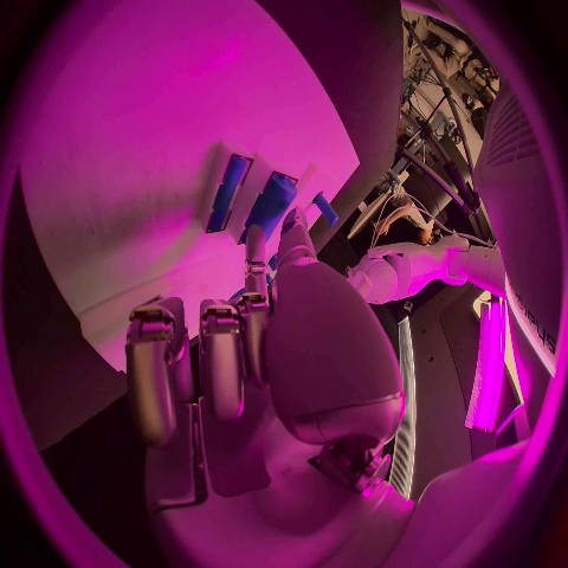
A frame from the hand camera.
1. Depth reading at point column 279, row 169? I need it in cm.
11.3cm
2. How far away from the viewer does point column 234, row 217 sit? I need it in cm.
12.7cm
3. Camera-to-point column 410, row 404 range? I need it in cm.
134.5cm
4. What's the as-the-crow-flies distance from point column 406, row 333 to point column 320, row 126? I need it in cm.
305.3cm
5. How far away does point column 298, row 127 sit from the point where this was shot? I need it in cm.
11.1cm
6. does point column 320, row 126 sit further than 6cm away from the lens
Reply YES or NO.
YES
